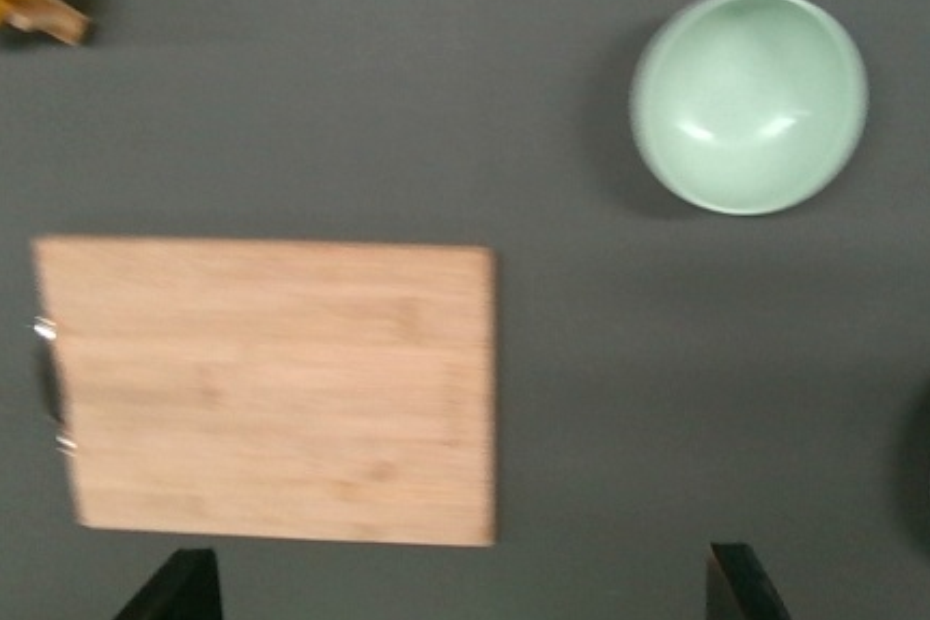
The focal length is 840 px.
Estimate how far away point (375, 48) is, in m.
0.564
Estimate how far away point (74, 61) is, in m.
0.577
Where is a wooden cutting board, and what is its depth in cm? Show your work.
Location: (261, 388)
Edge pixels: (62, 385), (492, 396)
Size in pixels = √((492 − 62)² + (396 − 385)²) = 430 px
Actual size ≈ 33.1 cm
Depth = focal length × actual size ÷ size in pixels = 840 × 33.1 ÷ 430 = 64.7 cm
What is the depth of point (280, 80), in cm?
57.3
